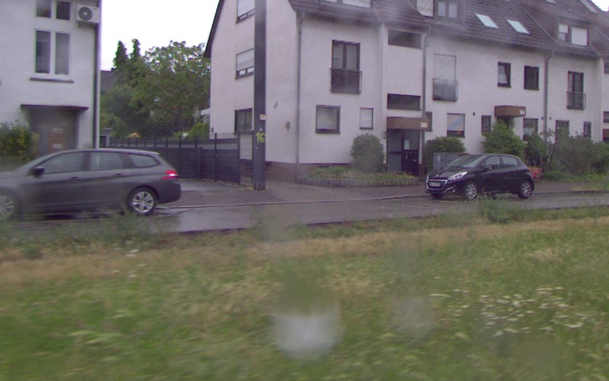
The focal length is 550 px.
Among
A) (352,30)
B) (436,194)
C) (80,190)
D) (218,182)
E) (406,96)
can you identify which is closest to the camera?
(80,190)

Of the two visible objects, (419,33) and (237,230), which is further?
(419,33)

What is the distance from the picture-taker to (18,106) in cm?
1817

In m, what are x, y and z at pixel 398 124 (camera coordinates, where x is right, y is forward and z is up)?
(4.33, 25.09, 2.90)

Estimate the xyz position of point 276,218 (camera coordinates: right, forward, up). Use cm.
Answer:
(-46, 956, -46)

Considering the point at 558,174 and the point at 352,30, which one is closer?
the point at 352,30

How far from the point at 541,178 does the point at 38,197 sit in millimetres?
21624

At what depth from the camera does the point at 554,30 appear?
30.8 metres

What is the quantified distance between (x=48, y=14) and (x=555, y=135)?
937 inches

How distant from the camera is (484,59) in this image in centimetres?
2794

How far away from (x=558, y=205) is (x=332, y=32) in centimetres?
1343

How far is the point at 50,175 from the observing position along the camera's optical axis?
11632 millimetres

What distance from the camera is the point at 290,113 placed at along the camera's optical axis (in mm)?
23001

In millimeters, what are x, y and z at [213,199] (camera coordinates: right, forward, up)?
(-2503, 15501, -227)

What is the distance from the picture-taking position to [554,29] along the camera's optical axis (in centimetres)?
3072

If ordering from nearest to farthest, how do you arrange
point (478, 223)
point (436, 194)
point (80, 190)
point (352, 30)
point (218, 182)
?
1. point (478, 223)
2. point (80, 190)
3. point (436, 194)
4. point (218, 182)
5. point (352, 30)

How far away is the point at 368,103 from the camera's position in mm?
24808

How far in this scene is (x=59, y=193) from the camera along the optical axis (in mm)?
11724

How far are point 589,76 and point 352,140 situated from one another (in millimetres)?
17945

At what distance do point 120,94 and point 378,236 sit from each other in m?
63.9

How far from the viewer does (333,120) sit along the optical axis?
2422 centimetres

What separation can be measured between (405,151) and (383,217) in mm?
15505

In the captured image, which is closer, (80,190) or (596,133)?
(80,190)
